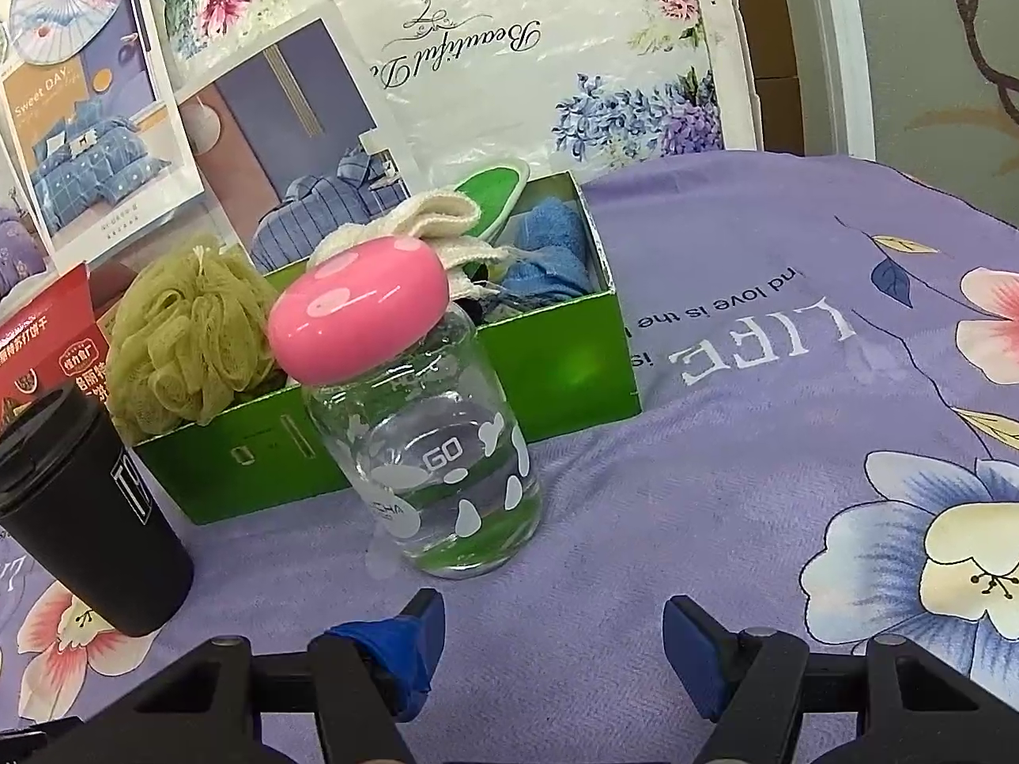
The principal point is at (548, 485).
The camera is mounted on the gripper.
With the camera at the origin and axes x right, y down, z forward, what are the coordinates of the jar in inches?

[-2.0, -0.9, 7.3]

